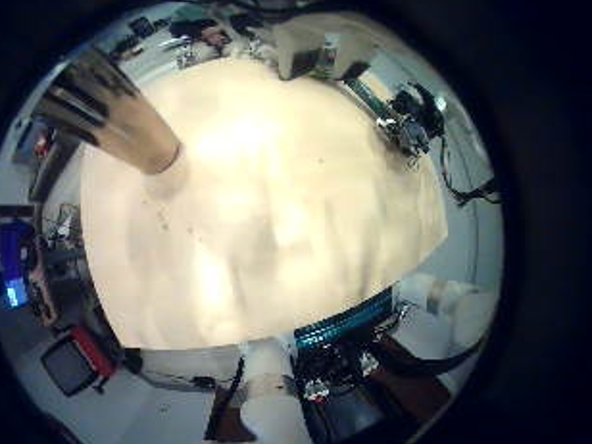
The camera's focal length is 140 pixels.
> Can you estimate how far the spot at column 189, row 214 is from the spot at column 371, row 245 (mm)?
378 mm.
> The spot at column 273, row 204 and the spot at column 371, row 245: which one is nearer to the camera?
The spot at column 273, row 204.
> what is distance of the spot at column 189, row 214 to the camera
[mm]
208 mm.
